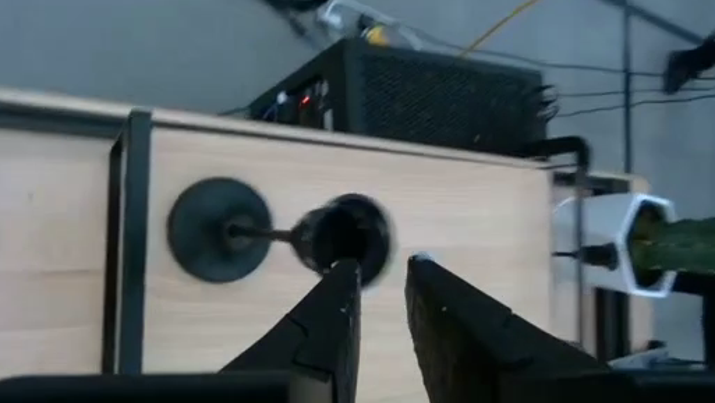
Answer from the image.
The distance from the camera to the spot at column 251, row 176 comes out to 30.4 cm.
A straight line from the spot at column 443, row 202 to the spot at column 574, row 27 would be 211.5 cm long.
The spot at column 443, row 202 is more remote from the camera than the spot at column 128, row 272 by 16.2 cm.
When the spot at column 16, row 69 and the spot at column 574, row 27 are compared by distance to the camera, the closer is the spot at column 16, row 69.
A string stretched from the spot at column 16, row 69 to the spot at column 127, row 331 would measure 104.7 cm.
